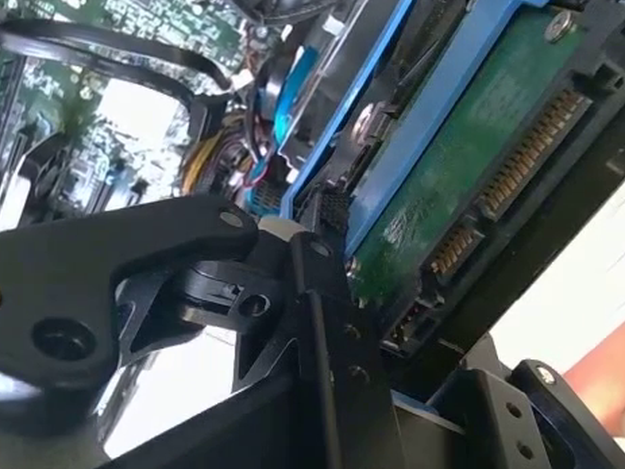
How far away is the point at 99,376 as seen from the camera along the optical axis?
2.52 inches

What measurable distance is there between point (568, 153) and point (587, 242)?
15.55 inches

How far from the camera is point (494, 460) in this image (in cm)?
7.9

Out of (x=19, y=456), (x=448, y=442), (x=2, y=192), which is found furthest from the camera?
(x=2, y=192)

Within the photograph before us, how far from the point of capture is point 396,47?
0.17 meters

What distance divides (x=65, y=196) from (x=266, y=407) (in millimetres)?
381

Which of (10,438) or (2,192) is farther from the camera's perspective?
(2,192)

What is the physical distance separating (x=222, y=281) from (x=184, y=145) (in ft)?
0.99

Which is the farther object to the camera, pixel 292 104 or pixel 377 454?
pixel 292 104

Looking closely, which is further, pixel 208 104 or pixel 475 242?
pixel 208 104

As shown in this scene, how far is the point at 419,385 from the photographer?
0.11 meters

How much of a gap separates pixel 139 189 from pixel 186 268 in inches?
12.72

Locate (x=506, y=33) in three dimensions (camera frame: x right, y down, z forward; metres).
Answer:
(0.040, -0.041, 0.109)

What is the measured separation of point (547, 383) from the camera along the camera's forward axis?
0.359 feet

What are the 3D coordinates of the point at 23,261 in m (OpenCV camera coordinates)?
(-0.039, 0.004, 0.073)

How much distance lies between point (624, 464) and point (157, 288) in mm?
91

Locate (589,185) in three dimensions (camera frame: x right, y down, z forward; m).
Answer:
(0.047, -0.008, 0.087)

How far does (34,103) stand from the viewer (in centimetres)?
37.8

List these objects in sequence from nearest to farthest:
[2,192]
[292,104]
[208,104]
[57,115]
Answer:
[208,104], [292,104], [2,192], [57,115]

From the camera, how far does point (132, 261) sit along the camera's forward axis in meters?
0.08

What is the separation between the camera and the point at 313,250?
118 mm

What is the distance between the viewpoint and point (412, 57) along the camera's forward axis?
153 millimetres

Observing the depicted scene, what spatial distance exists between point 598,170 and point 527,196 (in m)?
0.01
